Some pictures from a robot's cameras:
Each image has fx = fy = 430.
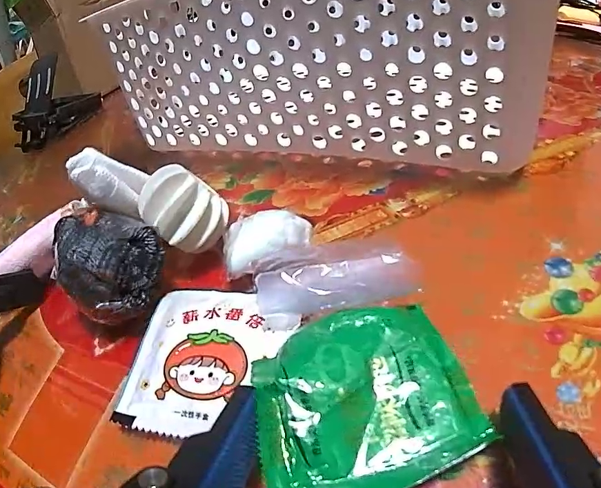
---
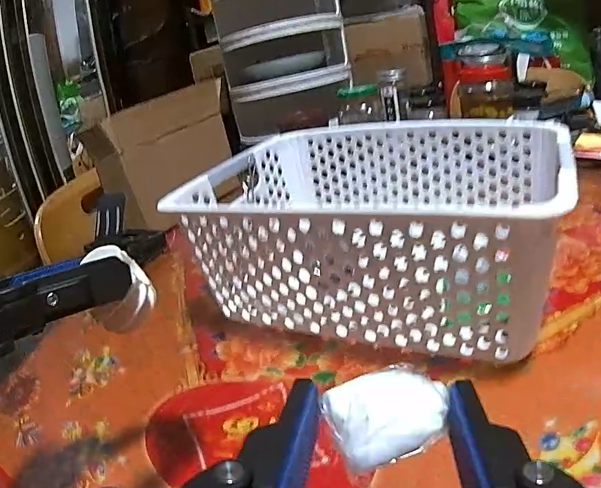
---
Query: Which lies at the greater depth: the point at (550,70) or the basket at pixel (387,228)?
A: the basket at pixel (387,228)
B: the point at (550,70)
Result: B
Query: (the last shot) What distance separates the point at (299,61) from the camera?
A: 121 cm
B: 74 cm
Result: B
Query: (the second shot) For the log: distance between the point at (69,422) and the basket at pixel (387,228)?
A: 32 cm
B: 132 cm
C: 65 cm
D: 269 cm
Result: A
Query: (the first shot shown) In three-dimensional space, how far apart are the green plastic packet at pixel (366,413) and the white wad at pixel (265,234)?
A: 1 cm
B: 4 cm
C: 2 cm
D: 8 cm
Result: D
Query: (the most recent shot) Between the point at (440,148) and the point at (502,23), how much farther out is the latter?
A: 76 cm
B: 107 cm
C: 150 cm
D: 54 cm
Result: D
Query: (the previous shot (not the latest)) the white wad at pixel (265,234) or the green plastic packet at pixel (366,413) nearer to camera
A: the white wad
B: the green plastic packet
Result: B
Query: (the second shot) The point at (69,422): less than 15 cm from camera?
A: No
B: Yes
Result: A
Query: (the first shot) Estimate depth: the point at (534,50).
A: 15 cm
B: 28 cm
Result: A
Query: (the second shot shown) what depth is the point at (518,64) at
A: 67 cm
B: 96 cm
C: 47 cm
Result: B
